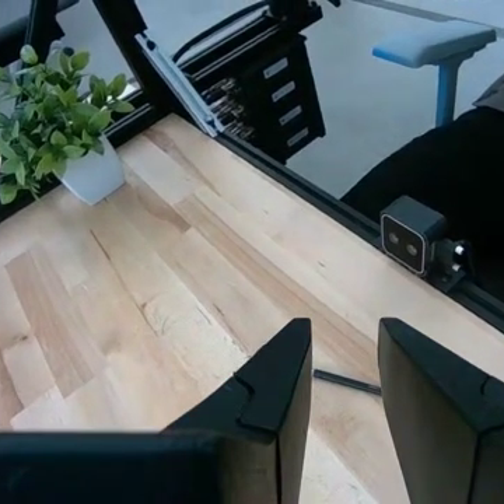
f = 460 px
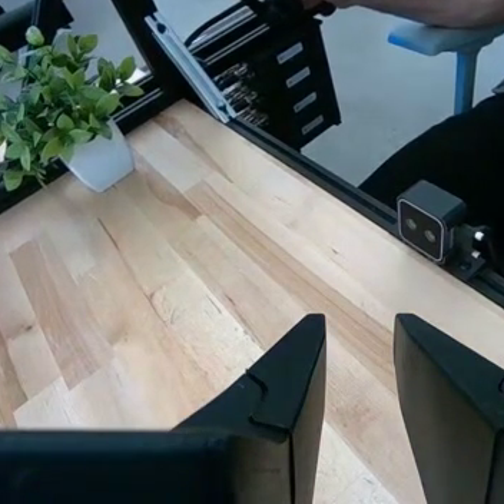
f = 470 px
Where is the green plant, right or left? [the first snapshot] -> Left.
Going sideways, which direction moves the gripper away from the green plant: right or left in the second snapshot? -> Right.
